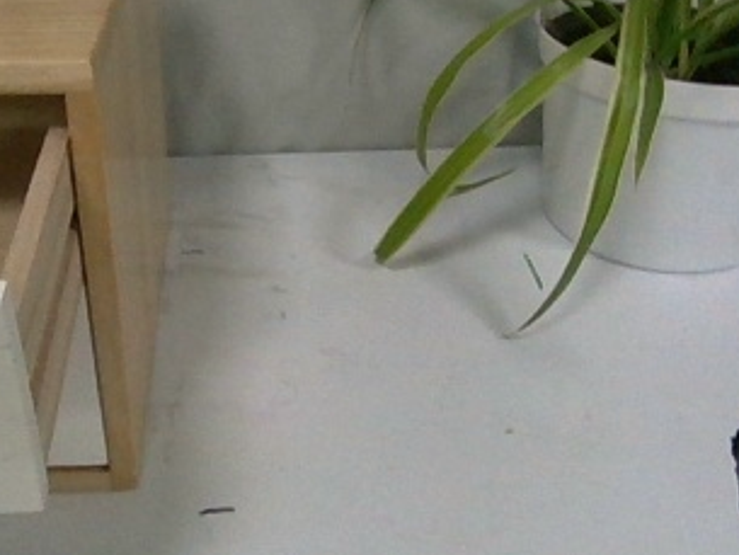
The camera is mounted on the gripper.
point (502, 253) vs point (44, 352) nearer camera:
Point (44, 352).
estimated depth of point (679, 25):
0.55 m.
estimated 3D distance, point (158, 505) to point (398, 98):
0.35 m.
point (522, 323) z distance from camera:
0.55 m.
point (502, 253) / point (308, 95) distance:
0.17 m.
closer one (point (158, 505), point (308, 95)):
Point (158, 505).
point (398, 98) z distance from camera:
0.67 m.
